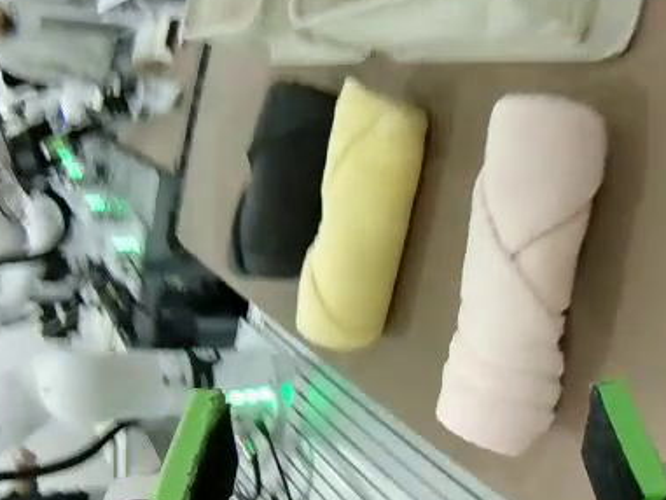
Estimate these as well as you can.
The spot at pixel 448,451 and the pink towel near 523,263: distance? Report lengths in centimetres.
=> 19.8 cm or so.
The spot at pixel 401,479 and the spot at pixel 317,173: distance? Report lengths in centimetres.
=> 39.5 cm or so.
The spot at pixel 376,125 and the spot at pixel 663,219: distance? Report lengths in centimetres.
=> 24.1 cm or so.
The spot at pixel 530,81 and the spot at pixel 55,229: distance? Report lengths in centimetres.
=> 88.9 cm or so.
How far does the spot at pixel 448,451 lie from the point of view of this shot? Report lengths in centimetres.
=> 47.6 cm.
